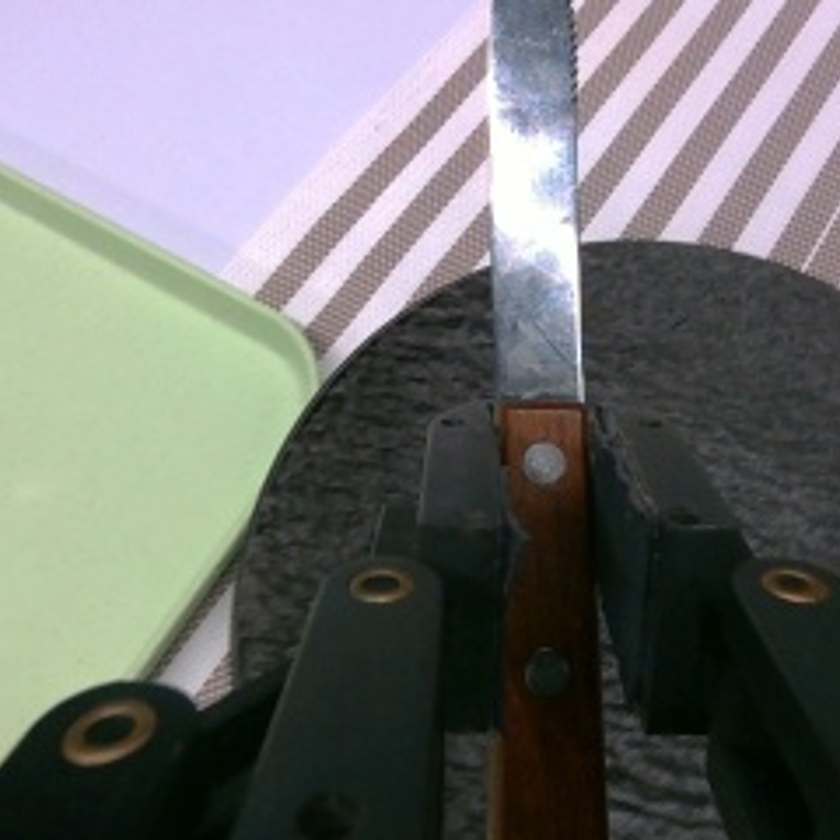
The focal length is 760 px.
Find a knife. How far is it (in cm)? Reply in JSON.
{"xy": [547, 803], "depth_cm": 8.1}
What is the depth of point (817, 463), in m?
0.205
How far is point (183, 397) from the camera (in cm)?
22.9
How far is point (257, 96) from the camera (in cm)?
28.7
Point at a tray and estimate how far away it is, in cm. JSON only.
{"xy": [22, 393], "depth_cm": 23.4}
